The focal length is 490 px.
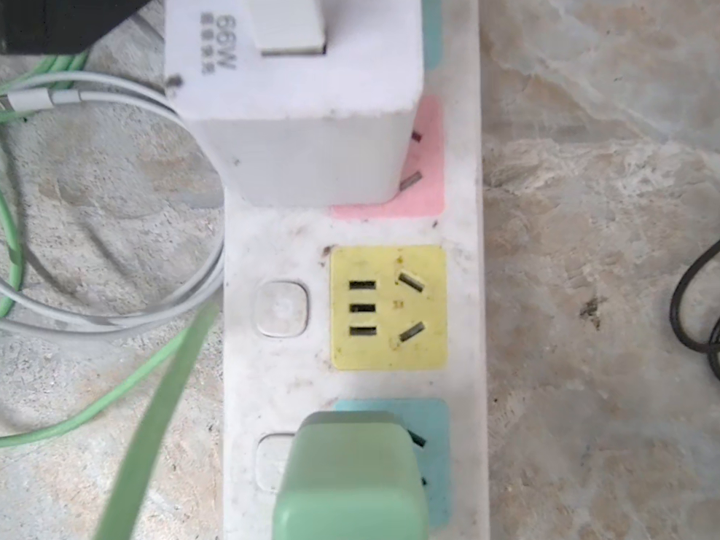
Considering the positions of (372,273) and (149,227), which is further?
(149,227)

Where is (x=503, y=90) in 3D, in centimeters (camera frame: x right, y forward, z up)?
(5.2, 18.5, 5.9)

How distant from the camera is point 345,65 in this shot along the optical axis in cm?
9.9

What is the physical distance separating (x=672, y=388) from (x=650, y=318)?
0.02 meters

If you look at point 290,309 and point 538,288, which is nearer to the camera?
point 290,309

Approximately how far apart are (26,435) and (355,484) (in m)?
0.15

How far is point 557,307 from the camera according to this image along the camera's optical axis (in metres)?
0.17

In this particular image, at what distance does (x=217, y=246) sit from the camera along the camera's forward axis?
181 mm

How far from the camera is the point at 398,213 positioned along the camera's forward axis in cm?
14.8

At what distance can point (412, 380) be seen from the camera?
0.14 meters

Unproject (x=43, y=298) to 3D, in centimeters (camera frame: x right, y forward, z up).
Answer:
(-11.7, 18.1, -1.1)

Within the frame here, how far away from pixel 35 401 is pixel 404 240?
0.14 meters

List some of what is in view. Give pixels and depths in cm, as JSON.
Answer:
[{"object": "power strip", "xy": [466, 314], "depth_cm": 14.3}, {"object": "white charger", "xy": [296, 87], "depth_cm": 9.8}, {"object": "green plug", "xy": [349, 503], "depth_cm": 7.5}]

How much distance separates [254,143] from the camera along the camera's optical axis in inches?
4.23

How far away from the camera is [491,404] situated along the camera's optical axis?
16.8cm

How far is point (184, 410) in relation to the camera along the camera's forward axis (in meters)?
0.17

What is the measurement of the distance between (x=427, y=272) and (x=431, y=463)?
5.1cm

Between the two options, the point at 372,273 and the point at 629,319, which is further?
the point at 629,319
